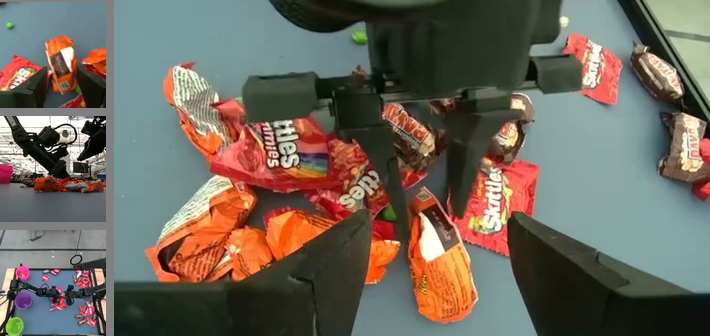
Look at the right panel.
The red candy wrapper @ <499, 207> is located 133 mm from the end effector's fingertips.
